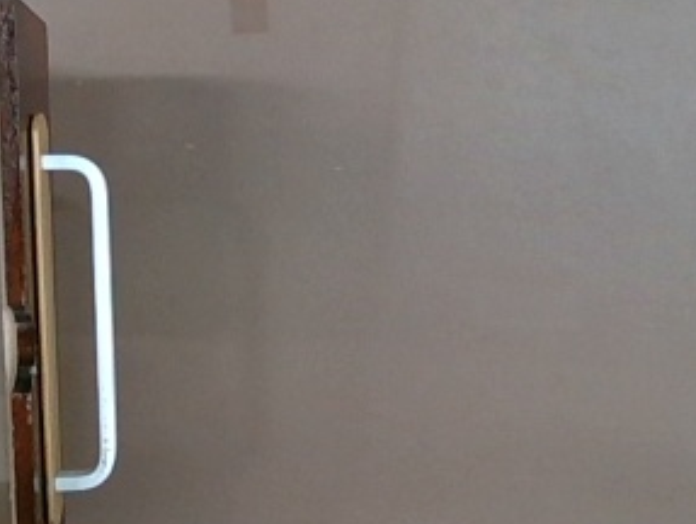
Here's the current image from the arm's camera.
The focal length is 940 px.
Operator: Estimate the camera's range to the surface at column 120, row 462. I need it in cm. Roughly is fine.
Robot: The surface at column 120, row 462 sits about 61 centimeters away.
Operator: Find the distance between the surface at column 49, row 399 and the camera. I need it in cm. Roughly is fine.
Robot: The depth is 45 centimeters.
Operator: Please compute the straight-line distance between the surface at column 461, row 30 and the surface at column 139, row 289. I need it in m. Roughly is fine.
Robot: ~0.26 meters
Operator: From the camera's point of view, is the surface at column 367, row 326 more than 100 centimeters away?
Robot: no
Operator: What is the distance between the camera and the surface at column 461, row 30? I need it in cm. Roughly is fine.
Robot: Depth: 60 centimeters.
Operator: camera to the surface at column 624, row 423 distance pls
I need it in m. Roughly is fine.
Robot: The surface at column 624, row 423 sits about 0.64 meters away.
